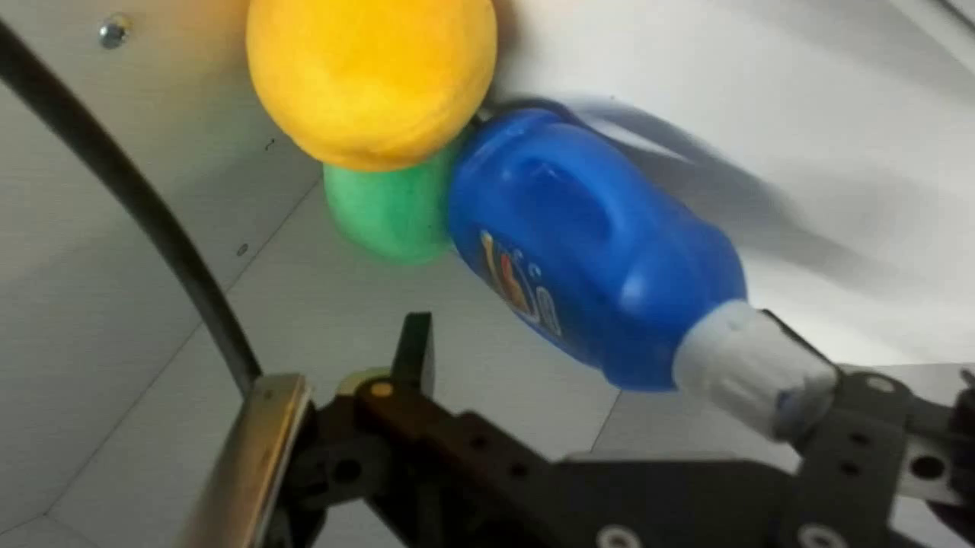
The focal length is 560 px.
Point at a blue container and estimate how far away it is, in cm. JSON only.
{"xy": [601, 251], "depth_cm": 14.8}
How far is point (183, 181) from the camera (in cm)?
19.0
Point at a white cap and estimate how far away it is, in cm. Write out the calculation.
Position in the image: (754, 369)
Opposite edges: (729, 413), (782, 330)
Size in pixels = √((782 - 729)² + (413 - 330)²) = 98 px
Physical size ≈ 2.5 cm
Depth = focal length · physical size / size in pixels = 560 · 2.5 / 98 = 14.3 cm
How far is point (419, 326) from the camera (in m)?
0.14
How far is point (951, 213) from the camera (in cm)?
13.4
